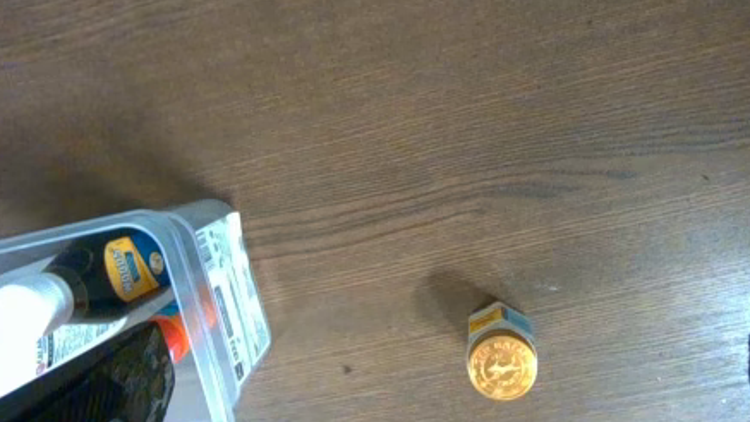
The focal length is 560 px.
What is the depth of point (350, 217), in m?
0.363
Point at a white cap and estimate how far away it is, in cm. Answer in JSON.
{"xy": [28, 311], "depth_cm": 25.6}
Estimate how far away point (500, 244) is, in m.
0.360
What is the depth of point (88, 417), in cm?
6.8
